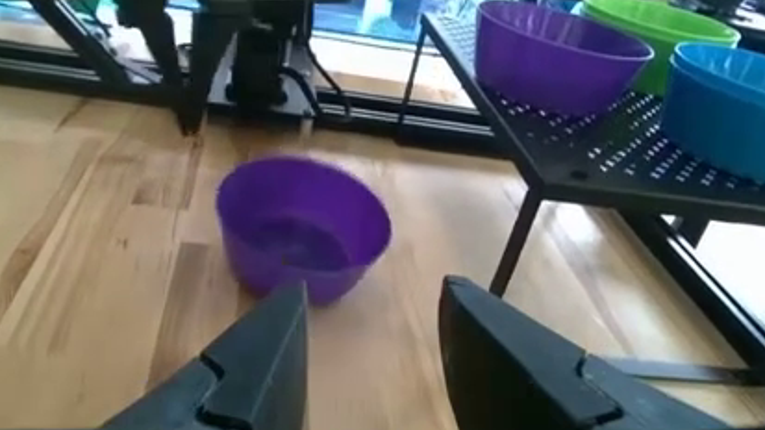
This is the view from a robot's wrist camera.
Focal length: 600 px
Q1. To find the blue bowl located at [762, 141] in a copy of this photo rotated 180 degrees, should you look on the right or left?
A1. left

Q2. If the robot turns its camera a little to the right, does the blue bowl located at [762, 141] move toward the middle of the view?
A2. yes

